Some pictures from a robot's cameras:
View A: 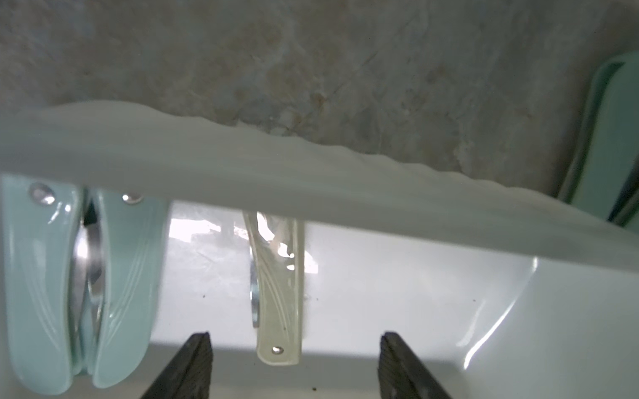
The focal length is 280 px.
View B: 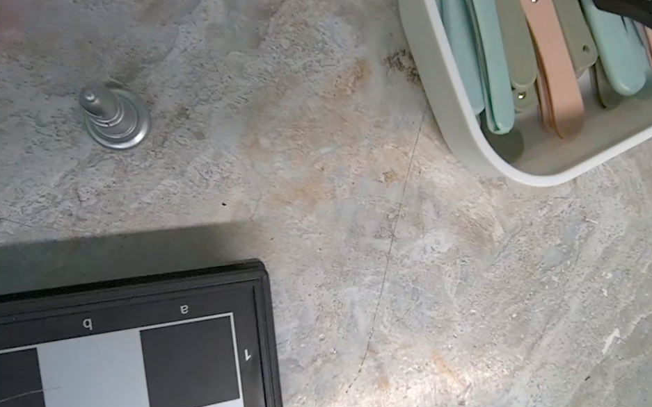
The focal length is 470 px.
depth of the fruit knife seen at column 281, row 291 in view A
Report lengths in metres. 0.129 m
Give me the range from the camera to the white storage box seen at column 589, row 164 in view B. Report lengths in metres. 0.242 m
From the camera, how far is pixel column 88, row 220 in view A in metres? 0.088 m
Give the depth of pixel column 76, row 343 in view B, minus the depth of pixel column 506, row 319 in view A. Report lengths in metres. 0.050 m
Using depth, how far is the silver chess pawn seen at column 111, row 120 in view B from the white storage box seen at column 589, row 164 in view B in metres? 0.242 m
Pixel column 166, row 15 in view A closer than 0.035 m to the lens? nope
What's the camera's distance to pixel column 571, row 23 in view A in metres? 0.108 m
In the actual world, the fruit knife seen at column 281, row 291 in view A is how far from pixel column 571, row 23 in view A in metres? 0.147 m
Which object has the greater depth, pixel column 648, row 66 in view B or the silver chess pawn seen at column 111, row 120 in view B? pixel column 648, row 66 in view B
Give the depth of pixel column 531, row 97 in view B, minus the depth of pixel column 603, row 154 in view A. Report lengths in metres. 0.162 m
